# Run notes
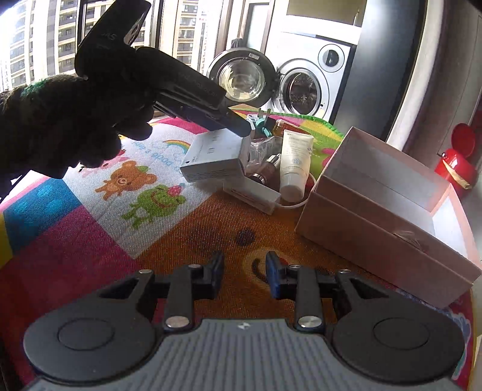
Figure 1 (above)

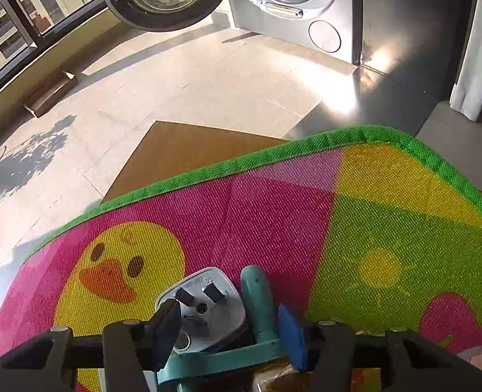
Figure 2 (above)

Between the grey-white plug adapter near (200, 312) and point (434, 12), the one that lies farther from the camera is point (434, 12).
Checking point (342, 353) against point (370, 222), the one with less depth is point (342, 353).
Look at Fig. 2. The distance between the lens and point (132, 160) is 0.27 m.
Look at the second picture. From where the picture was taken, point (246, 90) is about 1.14 m away.
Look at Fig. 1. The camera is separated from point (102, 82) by 0.12 m.
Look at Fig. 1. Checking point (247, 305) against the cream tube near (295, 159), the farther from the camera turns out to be the cream tube near (295, 159).
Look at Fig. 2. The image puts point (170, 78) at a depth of 1.29 m.
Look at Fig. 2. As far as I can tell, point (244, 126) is 1.04 m from the camera.
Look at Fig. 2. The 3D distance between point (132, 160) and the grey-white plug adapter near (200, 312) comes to 0.18 m.
